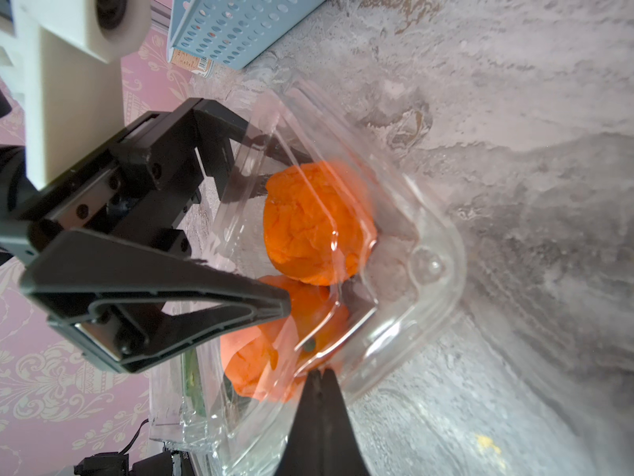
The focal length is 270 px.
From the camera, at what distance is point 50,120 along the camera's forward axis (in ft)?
0.333

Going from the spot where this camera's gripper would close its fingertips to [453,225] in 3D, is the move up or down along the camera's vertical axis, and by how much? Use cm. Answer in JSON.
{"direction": "up", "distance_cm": 5.5}

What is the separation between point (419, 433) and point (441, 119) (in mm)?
146

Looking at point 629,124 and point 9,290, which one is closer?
point 629,124

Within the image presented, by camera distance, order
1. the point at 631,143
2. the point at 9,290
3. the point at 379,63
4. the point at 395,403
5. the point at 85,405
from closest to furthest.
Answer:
the point at 631,143
the point at 395,403
the point at 379,63
the point at 9,290
the point at 85,405

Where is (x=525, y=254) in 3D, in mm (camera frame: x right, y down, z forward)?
(81, 6, 105)

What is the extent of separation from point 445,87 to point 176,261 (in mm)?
146

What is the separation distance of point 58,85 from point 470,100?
0.558 feet

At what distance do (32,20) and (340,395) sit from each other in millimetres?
145

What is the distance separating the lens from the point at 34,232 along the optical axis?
0.324 feet

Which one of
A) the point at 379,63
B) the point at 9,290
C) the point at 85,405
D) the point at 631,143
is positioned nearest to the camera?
the point at 631,143

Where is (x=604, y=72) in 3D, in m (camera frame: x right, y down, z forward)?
(0.098, -0.053, 0.091)

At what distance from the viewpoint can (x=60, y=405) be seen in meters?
0.581

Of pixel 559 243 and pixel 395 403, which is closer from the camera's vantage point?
pixel 559 243

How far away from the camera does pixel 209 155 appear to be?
0.621ft

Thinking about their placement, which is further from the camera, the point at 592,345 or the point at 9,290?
the point at 9,290

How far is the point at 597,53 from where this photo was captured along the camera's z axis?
0.302 ft

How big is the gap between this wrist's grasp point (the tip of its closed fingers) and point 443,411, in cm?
7.0

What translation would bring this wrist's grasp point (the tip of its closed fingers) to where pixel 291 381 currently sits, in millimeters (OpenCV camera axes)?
(-15, 27, 57)

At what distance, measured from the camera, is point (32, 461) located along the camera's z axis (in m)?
0.568

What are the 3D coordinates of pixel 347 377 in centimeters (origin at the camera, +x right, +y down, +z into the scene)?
(1.8, 7.7, 16.0)

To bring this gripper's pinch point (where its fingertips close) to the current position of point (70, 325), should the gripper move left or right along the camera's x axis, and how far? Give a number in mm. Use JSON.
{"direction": "left", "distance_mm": 88}

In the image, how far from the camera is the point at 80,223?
0.371ft

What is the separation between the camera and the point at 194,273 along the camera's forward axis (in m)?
0.103

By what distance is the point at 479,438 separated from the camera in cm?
11.3

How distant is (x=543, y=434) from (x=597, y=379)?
0.027m

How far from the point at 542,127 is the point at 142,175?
0.601ft
